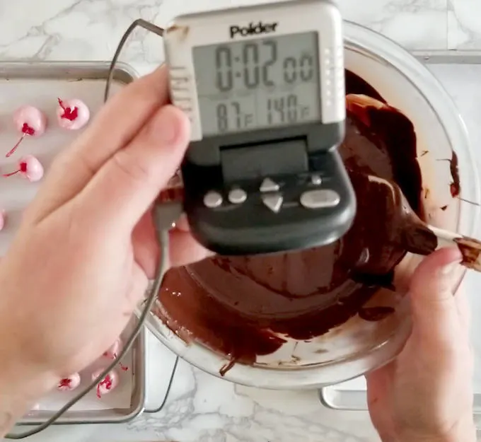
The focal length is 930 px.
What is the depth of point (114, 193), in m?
0.42
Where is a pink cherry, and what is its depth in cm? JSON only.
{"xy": [28, 124], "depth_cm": 55.2}
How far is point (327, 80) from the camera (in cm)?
42.5
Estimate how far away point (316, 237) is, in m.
0.43
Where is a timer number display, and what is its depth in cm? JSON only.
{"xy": [257, 83], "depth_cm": 42.3}
